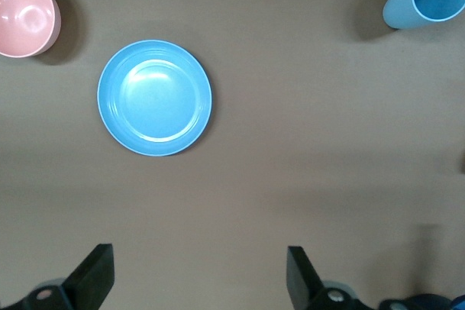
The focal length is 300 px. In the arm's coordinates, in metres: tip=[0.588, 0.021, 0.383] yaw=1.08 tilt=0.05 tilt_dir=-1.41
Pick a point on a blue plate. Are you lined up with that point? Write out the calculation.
Blue plate: at (153, 92)
Spot straight below the gripper: (223, 147)
Error right in the image ≈ -0.123 m
Error up in the image ≈ 0.100 m
Image right, in the arm's axes = (cos(yaw), sin(yaw)) = (cos(1.08), sin(1.08)) = (0.471, 0.882)
Image up, in the arm's axes = (-sin(yaw), cos(yaw)) = (-0.882, 0.471)
Move = error right × image right + error up × image up = -0.123 × (0.471, 0.882) + 0.100 × (-0.882, 0.471) = (-0.146, -0.061) m
Goal = tip + move = (0.588, 0.021) + (-0.146, -0.061) = (0.442, -0.040) m
Distance to move = √((-0.146)² + (-0.061)²) = 0.158 m
Lined up (within 0.02 m)? 0.158 ≥ 0.02, so no
